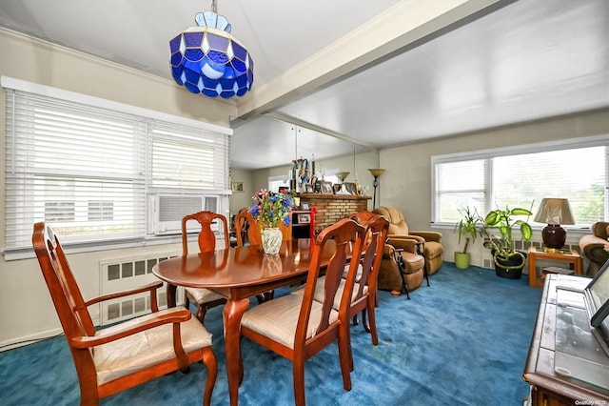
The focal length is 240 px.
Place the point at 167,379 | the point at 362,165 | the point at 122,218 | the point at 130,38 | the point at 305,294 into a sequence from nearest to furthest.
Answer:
the point at 305,294
the point at 167,379
the point at 130,38
the point at 122,218
the point at 362,165

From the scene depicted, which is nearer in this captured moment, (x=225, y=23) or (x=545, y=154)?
(x=225, y=23)

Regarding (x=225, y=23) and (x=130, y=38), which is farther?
(x=130, y=38)

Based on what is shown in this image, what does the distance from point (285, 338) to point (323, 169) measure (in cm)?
387

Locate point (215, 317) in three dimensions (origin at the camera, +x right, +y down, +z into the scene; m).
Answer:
(-0.88, 1.13, 2.41)

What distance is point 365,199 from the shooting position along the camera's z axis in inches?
197

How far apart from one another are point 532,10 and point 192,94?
10.2ft

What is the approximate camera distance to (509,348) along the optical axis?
1920mm

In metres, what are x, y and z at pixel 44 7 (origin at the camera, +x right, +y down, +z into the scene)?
(-1.79, -1.35, 1.68)

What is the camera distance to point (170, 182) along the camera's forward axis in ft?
8.91

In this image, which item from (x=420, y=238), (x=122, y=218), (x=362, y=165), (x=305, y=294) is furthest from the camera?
(x=362, y=165)

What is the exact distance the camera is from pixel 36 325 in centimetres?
201

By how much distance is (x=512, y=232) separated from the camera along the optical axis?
13.4 ft

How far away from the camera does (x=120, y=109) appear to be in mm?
2346

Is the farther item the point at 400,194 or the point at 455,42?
the point at 400,194

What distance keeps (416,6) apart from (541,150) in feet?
12.2

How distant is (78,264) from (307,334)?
7.29ft

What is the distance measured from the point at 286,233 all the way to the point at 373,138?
3.14m

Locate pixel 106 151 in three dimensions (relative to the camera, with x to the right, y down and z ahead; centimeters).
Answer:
(-188, -49, 232)

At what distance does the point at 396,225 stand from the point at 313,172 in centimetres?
177

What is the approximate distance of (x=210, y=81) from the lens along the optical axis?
1.47 meters

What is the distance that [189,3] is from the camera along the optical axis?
5.41ft

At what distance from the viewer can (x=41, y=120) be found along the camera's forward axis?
2033 mm
